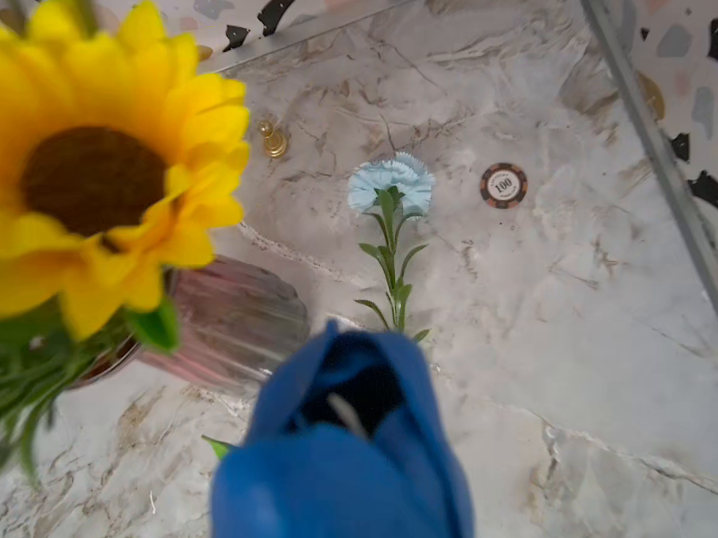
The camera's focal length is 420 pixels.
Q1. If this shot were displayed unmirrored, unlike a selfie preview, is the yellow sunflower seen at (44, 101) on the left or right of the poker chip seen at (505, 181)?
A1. left

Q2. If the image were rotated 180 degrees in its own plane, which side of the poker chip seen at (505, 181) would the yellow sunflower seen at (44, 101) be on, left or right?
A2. right

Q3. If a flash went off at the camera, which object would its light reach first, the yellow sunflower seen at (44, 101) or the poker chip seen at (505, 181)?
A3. the yellow sunflower

